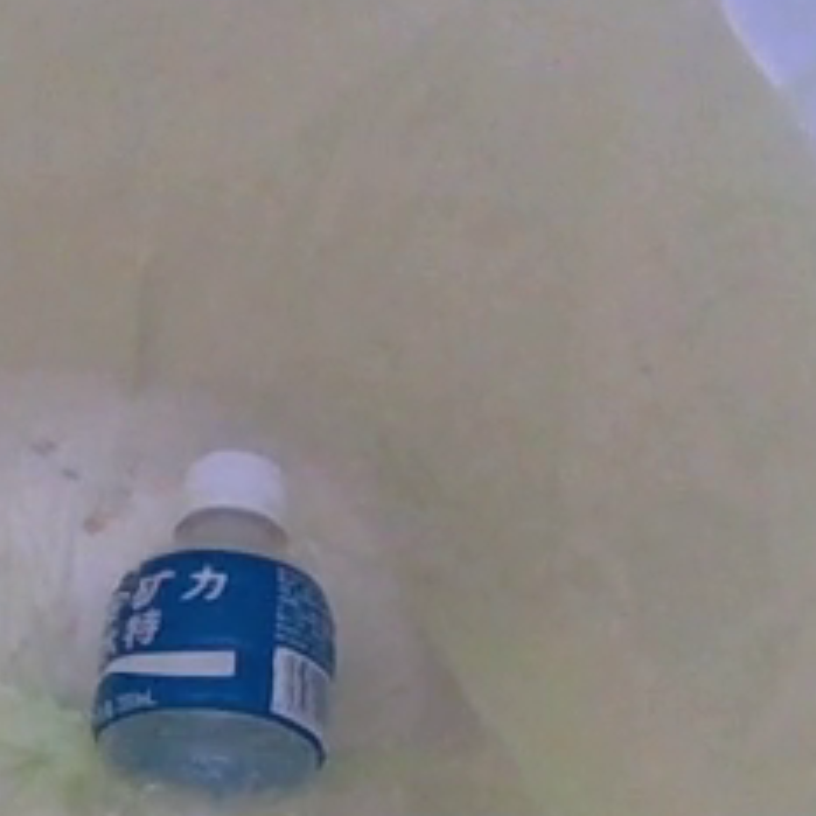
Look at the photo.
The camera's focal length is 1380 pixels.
The overall length of the blue-labelled bottle at (211,698) works out to 0.098 meters.
The estimated width of the blue-labelled bottle at (211,698) is 0.059 meters.
In this image, the depth of the blue-labelled bottle at (211,698) is roughly 0.350 meters.
